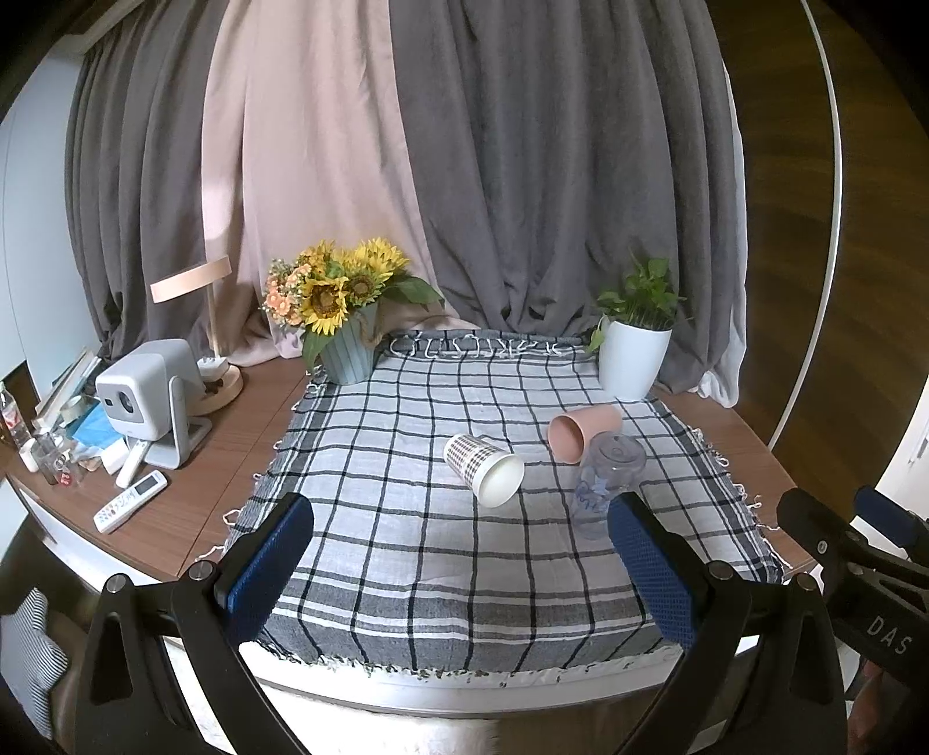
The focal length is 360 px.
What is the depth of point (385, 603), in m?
0.314
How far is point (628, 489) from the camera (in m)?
0.333
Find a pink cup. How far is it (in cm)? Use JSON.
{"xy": [572, 428], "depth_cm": 50.8}
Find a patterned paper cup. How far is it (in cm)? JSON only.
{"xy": [488, 470], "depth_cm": 40.4}
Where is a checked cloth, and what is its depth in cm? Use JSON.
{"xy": [407, 575], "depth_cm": 34.6}
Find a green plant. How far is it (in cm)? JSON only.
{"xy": [646, 305], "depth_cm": 56.9}
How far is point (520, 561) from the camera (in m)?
0.363
